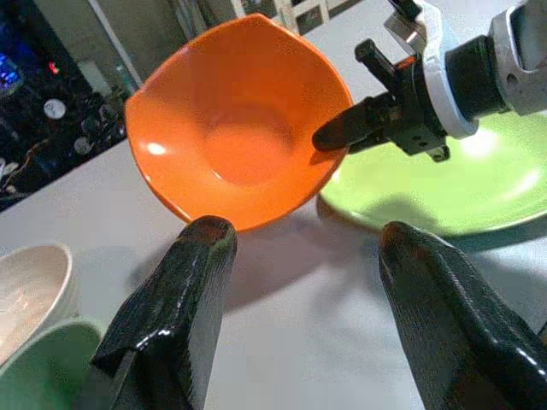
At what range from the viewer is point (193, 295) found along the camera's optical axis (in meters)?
0.065

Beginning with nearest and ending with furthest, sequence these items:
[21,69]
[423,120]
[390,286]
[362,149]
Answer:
[390,286] < [423,120] < [362,149] < [21,69]

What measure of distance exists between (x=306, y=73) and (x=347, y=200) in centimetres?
11.4

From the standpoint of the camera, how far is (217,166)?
32.5 centimetres

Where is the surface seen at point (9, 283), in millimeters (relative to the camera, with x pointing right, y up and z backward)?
(-257, -75, -328)

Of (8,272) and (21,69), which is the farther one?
(21,69)

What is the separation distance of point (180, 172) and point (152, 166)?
0.084ft

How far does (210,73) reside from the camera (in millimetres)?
308

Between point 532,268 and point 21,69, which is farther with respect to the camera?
point 21,69

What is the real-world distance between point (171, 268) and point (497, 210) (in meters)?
0.264

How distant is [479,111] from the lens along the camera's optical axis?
19.6 centimetres

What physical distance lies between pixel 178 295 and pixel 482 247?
246mm

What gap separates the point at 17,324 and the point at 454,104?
0.397m

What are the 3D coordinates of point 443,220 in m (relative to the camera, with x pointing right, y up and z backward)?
(0.127, -0.012, -0.270)

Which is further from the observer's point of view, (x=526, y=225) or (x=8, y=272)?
(x=8, y=272)

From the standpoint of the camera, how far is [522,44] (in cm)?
17.5

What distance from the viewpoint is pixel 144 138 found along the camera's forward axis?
29.8 cm

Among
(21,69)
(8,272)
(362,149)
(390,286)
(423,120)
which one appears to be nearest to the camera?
(390,286)

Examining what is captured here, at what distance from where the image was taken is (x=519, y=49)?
176mm

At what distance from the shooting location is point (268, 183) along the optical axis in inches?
12.29

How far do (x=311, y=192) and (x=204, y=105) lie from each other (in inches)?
5.34

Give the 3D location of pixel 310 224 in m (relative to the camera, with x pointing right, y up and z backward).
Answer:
(0.029, -0.018, -0.315)

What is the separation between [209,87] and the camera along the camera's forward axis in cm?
31.4
